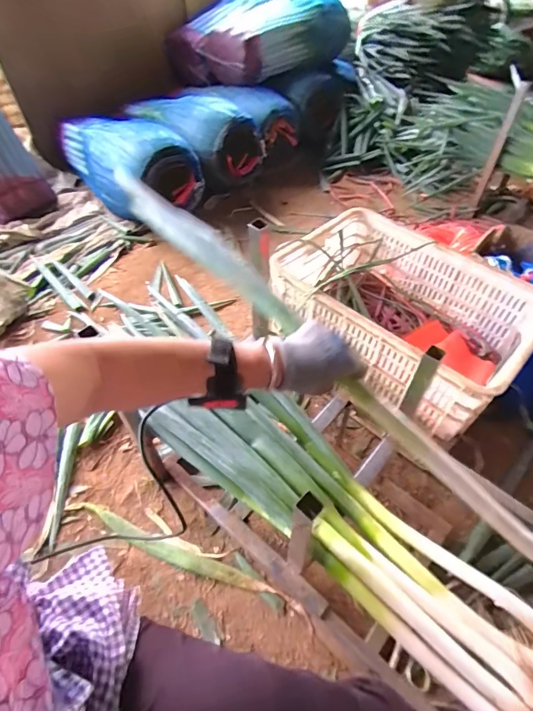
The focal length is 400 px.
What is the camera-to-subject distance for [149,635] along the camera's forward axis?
16.08 inches

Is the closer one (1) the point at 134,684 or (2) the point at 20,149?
(1) the point at 134,684

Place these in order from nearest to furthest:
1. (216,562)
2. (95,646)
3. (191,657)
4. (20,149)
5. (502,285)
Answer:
(95,646), (191,657), (216,562), (502,285), (20,149)

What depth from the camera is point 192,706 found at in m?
0.346

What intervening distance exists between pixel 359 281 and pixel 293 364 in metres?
0.680

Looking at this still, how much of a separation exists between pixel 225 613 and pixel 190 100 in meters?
1.550

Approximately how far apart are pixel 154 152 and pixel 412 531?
50.12 inches

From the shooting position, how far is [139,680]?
36.5 cm

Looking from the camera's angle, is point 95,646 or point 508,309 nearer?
point 95,646

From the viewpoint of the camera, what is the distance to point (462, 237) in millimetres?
1271

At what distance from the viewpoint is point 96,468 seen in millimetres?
903

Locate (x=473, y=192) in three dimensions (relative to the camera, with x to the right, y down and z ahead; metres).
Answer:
(0.769, -0.607, 1.506)

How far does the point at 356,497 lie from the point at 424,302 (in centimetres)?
59.6

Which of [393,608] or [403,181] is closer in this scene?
[393,608]

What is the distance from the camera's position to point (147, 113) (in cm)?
152.6

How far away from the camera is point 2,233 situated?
1.331 meters

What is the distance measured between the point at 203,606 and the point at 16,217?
4.619 ft

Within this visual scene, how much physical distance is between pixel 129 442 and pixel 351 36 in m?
1.836

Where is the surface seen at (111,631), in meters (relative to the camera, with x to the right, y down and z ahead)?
(-0.145, 0.258, 0.378)

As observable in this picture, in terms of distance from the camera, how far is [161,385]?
39.8 centimetres

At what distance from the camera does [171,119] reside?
146.3 centimetres

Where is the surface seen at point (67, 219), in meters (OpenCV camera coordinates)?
(-0.720, -0.491, 1.462)

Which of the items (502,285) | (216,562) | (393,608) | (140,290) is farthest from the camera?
(140,290)
